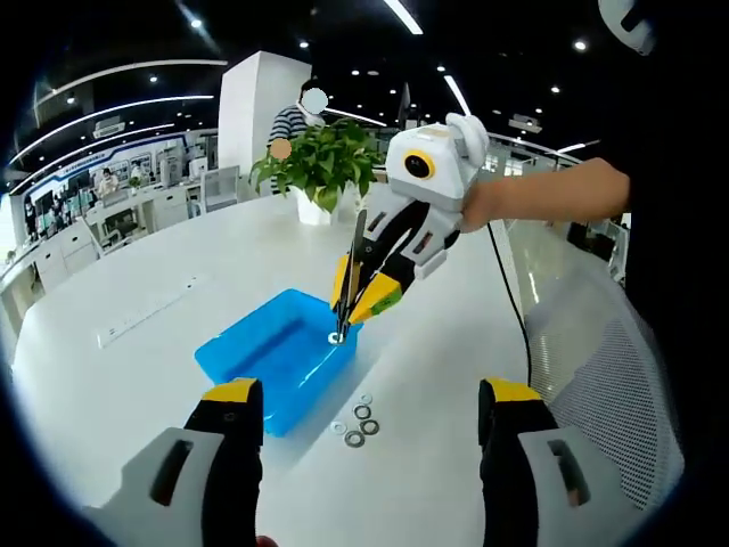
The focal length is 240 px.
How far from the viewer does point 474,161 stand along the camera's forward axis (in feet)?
0.554

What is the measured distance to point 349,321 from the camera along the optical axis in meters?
0.191

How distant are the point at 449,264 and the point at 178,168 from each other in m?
3.453

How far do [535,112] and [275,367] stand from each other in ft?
18.941

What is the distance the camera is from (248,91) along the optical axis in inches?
89.31

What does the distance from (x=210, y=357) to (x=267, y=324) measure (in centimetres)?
9.1

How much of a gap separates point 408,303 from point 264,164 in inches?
22.48

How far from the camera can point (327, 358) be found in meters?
0.226

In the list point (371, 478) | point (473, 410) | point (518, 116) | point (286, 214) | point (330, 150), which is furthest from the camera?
point (518, 116)

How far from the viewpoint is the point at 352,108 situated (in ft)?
15.760

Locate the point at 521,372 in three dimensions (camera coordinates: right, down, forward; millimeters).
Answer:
(210, 135, 264)

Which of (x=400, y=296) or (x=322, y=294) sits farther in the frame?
(x=322, y=294)

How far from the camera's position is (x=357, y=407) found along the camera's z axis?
225mm

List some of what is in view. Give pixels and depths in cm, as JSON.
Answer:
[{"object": "single washer", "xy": [338, 337], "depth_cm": 20.2}]

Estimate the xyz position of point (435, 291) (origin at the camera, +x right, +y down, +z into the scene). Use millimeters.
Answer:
(126, 32, 441)

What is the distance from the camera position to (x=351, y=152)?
0.627 meters

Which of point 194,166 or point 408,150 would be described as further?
point 194,166

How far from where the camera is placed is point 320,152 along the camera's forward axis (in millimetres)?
582
